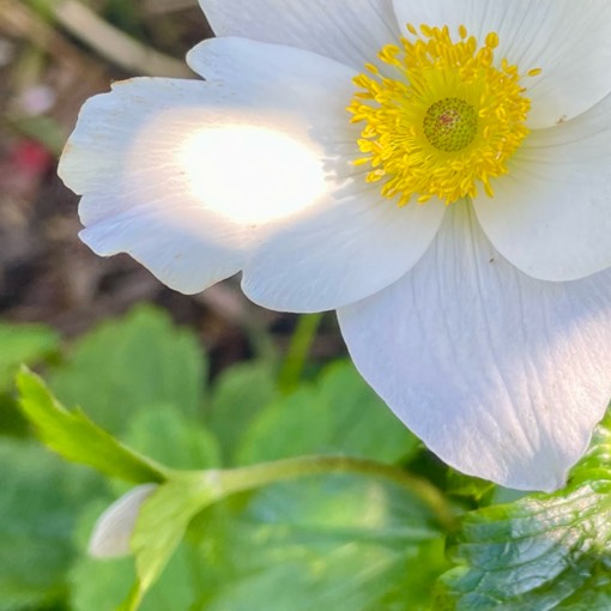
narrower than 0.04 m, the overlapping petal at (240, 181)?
yep
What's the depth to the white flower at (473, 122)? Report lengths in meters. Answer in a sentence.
The depth is 0.156 m.
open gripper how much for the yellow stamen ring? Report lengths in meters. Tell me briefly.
Around 0.018 m across.
